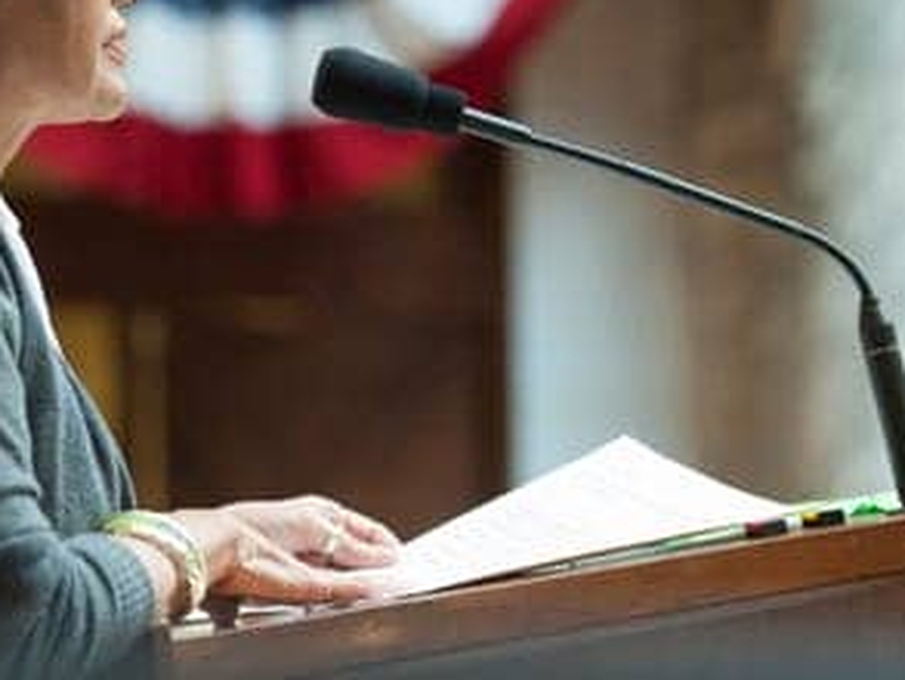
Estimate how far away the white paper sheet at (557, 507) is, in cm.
410.5
